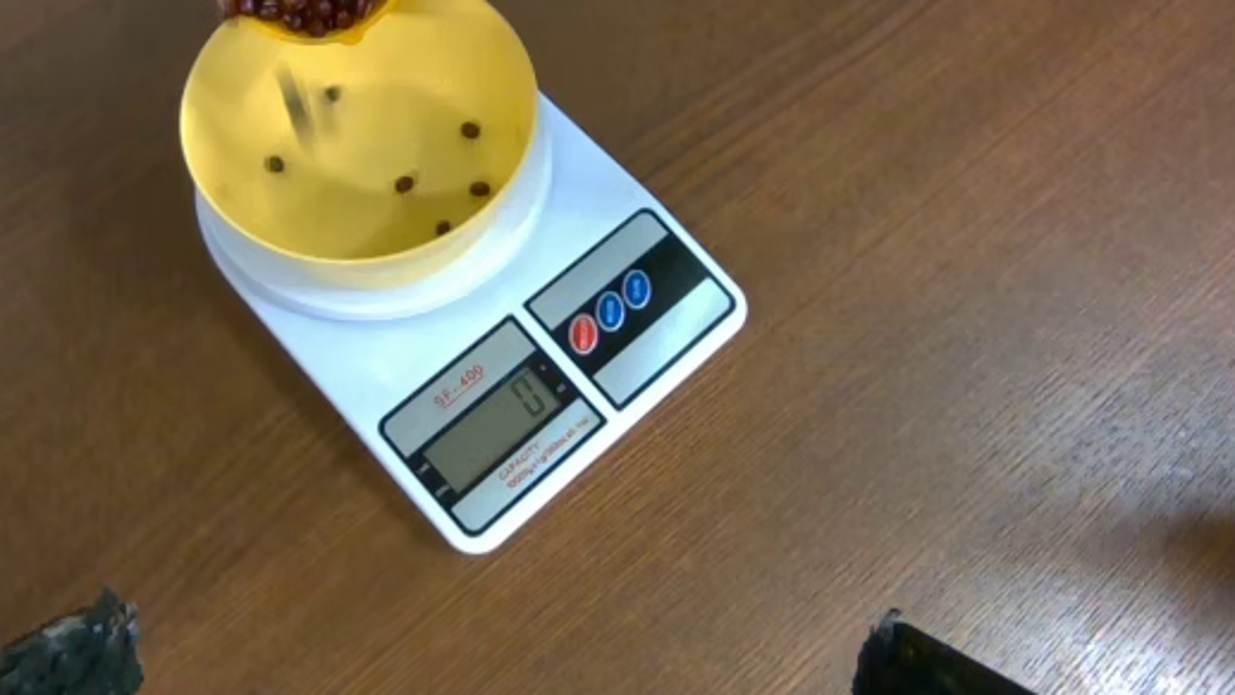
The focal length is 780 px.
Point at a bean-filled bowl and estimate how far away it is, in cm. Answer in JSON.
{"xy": [354, 142], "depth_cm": 30.4}
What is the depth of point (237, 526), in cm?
29.7
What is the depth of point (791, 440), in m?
0.309
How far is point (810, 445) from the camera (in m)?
0.308
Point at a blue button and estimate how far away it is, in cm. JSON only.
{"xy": [636, 283], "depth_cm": 30.9}
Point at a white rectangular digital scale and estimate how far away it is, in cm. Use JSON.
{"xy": [488, 390], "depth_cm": 29.4}
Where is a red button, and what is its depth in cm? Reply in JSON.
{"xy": [584, 326], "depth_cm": 30.3}
